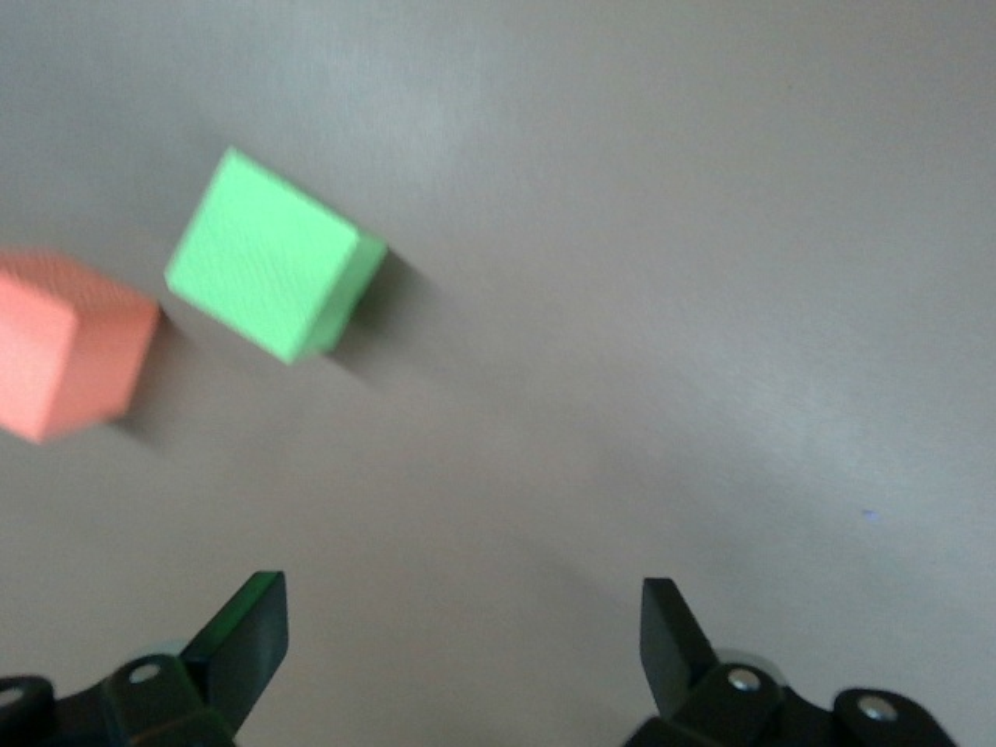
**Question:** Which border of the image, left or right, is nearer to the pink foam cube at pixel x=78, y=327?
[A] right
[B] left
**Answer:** [B] left

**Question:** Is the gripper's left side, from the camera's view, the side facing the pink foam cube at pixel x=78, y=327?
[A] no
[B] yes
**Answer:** [B] yes

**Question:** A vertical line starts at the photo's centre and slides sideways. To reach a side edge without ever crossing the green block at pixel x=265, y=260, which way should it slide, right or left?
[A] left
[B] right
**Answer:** [B] right

